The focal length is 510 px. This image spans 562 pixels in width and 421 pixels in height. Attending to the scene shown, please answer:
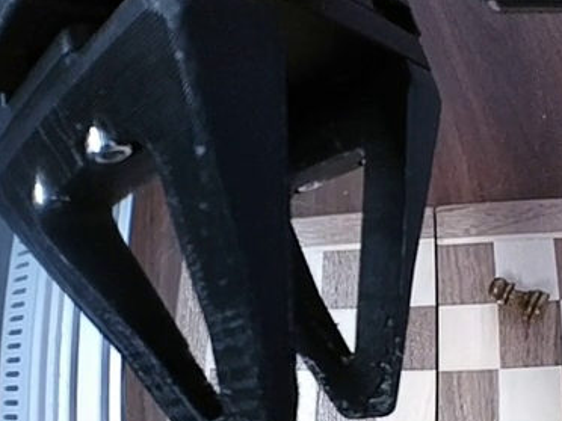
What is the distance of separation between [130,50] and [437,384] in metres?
0.203

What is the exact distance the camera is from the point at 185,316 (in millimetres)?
279

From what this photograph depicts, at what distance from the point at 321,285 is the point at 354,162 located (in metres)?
0.145

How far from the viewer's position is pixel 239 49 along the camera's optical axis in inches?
2.53

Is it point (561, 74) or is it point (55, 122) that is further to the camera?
point (561, 74)

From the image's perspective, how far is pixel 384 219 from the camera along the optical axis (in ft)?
0.351

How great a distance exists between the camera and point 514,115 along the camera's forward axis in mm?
280

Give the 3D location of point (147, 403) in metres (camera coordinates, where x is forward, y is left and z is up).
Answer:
(0.292, 0.084, -0.117)

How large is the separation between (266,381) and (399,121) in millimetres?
61

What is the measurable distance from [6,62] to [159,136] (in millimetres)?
35

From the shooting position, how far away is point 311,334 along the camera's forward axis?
0.118 metres

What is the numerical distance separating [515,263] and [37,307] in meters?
0.329

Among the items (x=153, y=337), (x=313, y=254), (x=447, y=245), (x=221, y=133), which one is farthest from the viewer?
(x=313, y=254)

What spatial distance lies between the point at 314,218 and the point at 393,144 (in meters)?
0.168

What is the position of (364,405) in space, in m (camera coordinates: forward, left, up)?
(0.110, -0.019, -0.044)

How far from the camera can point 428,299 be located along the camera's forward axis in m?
0.231

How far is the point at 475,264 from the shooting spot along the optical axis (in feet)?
0.755

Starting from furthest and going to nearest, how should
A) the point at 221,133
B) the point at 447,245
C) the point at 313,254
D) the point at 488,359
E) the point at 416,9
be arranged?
the point at 416,9 > the point at 313,254 > the point at 447,245 > the point at 488,359 > the point at 221,133

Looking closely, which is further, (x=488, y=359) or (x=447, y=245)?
(x=447, y=245)

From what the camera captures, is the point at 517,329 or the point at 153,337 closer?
the point at 153,337

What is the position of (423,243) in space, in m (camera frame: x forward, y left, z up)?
(0.244, -0.070, -0.016)

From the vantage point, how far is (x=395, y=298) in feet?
0.344

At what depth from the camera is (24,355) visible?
1.126 feet
